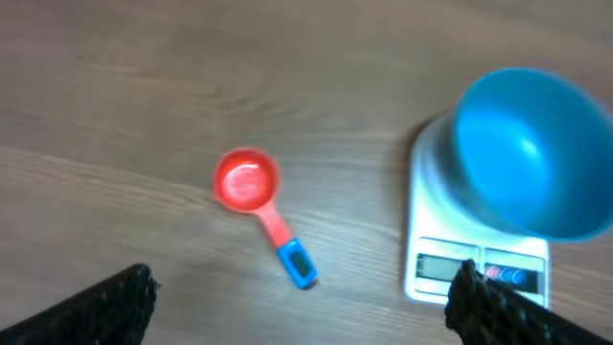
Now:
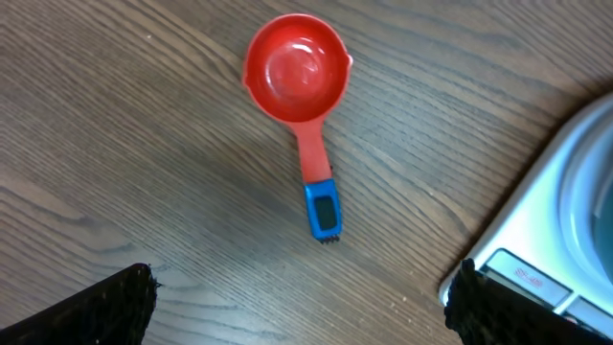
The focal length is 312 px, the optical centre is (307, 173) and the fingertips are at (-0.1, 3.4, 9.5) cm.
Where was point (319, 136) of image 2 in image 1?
[275, 212]
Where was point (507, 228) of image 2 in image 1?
[414, 222]
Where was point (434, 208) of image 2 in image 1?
[370, 234]
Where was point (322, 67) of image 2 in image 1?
[260, 173]
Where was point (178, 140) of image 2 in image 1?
[180, 258]
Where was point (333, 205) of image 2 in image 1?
[303, 256]
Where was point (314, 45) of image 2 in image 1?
[251, 163]
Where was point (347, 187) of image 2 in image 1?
[307, 243]
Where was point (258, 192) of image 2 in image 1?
[246, 272]
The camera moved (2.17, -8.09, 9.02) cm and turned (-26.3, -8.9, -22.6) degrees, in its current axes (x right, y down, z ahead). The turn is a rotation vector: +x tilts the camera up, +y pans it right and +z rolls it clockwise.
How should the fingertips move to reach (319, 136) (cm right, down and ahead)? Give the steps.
Same point in image 1: (275, 212)
Lens distortion: small
Corrected for the turn = (275, 212) rotated by (26.3, 8.9, 22.6) degrees = (339, 62)
Shift in y = 62 - 136 = -74 px
Pixels from centre = 62 - 173 = -111 px
Depth = (focal length * move down - pixels from centre * move ahead) / shift = (312 * (-8.09) - (-111) * 9.02) / (-74) = (-2524.08 - (-1001.22)) / (-74) = -1522.86 / (-74) = 20.6 cm
Right of the camera = (x - centre x) * depth / focal length = (319 - 307) * 20.6 / 312 = 0.8 cm
Down from the camera = (y - centre y) * depth / focal length = (136 - 173) * 20.6 / 312 = -2.4 cm
From the fingertips = (right, down, depth) - fingertips = (0.8, -2.4, 20.6) - (-0.1, 3.4, 9.5) = (0.9, -5.8, 11.1) cm
Would the fingertips close on that exact spot? no
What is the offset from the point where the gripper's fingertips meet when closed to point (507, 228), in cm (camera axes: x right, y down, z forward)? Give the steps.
Same point in image 1: (414, 222)
Lens distortion: small
Corrected for the turn = (414, 222) rotated by (26.3, 8.9, 22.6) degrees = (471, 129)
Shift in y = 129 - 228 = -99 px
Pixels from centre = 129 - 173 = -44 px
Depth = (focal length * move down - pixels from centre * move ahead) / shift = (312 * (-8.09) - (-44) * 9.02) / (-99) = (-2524.08 - (-396.88)) / (-99) = -2127.2 / (-99) = 21.5 cm
Right of the camera = (x - centre x) * depth / focal length = (507 - 307) * 21.5 / 312 = 13.8 cm
Down from the camera = (y - centre y) * depth / focal length = (228 - 173) * 21.5 / 312 = 3.8 cm
From the fingertips = (right, down, depth) - fingertips = (13.8, 3.8, 21.5) - (-0.1, 3.4, 9.5) = (13.9, 0.4, 12.0) cm
Would the fingertips close on that exact spot? no
